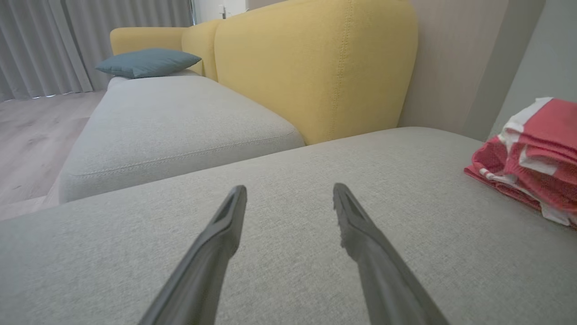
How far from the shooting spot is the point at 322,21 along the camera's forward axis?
52.2cm

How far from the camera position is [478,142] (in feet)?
1.537

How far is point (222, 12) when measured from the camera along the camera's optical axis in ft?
6.279

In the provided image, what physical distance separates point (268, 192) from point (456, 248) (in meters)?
0.199

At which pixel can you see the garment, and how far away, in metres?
(532,148), 0.218 metres

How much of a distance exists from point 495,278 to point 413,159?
0.216 meters

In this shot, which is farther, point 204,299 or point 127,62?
point 127,62

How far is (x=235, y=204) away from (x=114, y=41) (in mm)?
2831

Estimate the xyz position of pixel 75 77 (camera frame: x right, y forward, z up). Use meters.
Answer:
(-2.614, 2.563, 1.161)

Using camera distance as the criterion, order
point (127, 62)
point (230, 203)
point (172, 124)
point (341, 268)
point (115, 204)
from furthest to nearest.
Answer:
point (127, 62), point (172, 124), point (115, 204), point (341, 268), point (230, 203)

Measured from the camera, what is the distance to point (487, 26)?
1.575 ft

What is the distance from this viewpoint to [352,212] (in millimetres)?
85

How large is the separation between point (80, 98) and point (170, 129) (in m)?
2.796

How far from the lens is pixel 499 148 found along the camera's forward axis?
0.265 meters

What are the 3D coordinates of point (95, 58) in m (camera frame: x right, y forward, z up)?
(-2.395, 2.604, 1.414)

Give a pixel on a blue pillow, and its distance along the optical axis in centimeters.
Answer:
(146, 62), 127.1 centimeters

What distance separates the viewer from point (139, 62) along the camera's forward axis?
1.259m

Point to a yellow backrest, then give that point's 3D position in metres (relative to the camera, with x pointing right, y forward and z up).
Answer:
(316, 67), at (0.071, 0.566, 0.269)

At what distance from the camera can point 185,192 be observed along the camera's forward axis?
27.5cm

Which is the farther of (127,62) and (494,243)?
(127,62)
